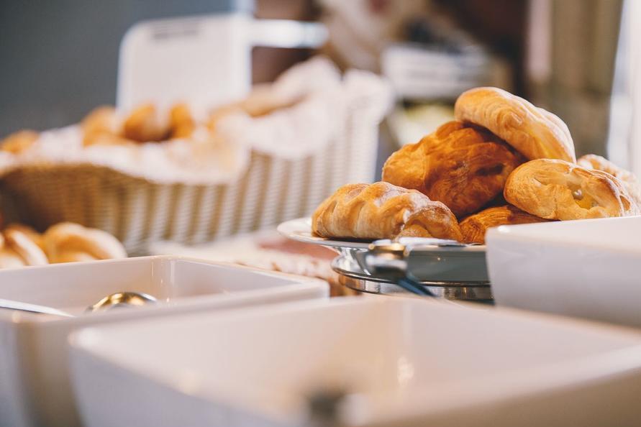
point-to-point distance the glazed pastry located at (383, 214)–the shiny metal base of stand located at (391, 287): 8 centimetres.
the glazed pastry located at (383, 214) real-world length: 11 centimetres.
